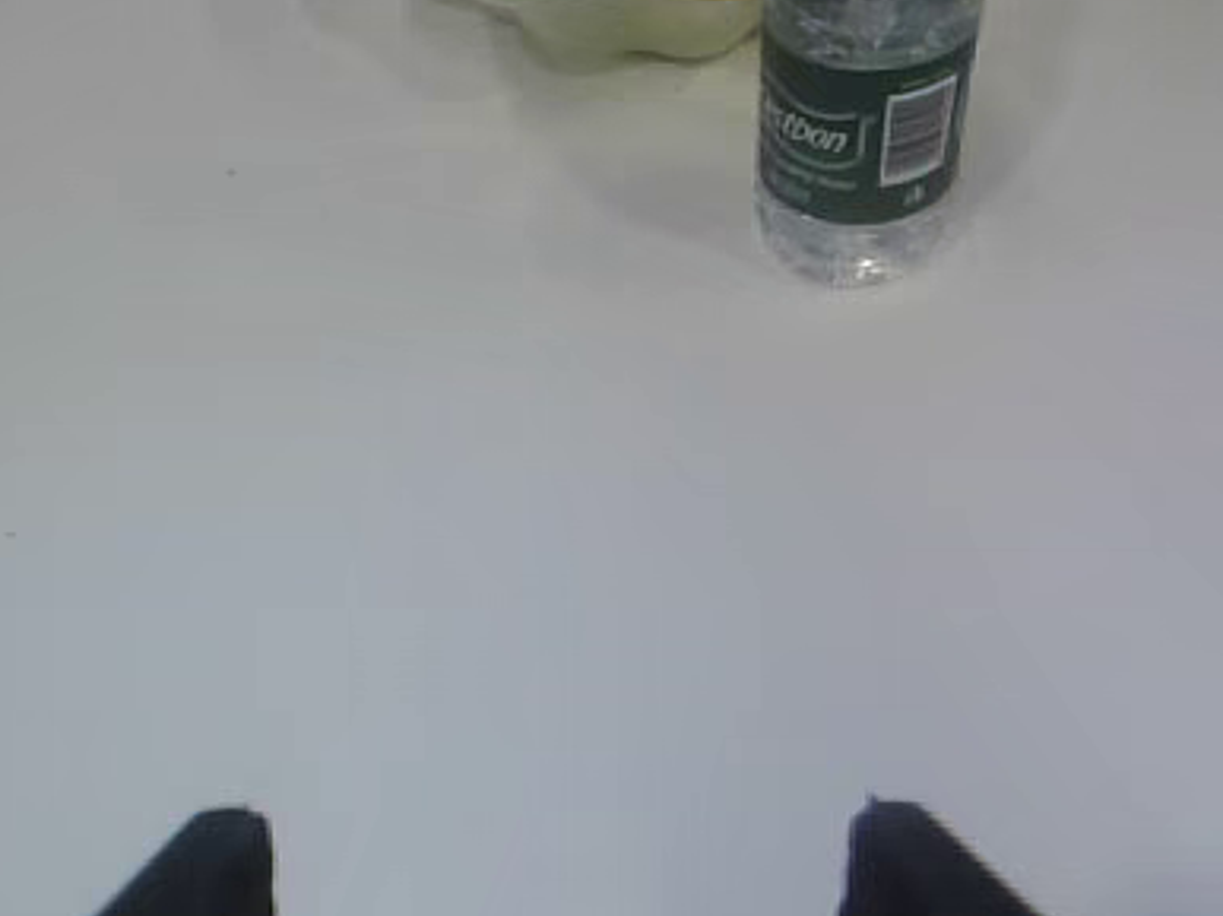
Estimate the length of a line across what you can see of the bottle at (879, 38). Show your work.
Real size ≈ 5.8 cm
Opposite edges: (761, 26), (978, 48)
Size in pixels = √((978 - 761)² + (48 - 26)²) = 218 px
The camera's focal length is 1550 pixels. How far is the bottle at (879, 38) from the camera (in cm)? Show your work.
Distance = focal length × real size / size in pixels = 1550 × 5.8 / 218 = 41.2 cm
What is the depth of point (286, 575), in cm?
42.8
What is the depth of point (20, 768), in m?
0.399
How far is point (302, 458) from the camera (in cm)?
45.4
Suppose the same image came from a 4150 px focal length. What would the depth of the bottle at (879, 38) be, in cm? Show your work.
Distance = focal length × real size / size in pixels = 4150 × 5.8 / 218 = 110.4 cm
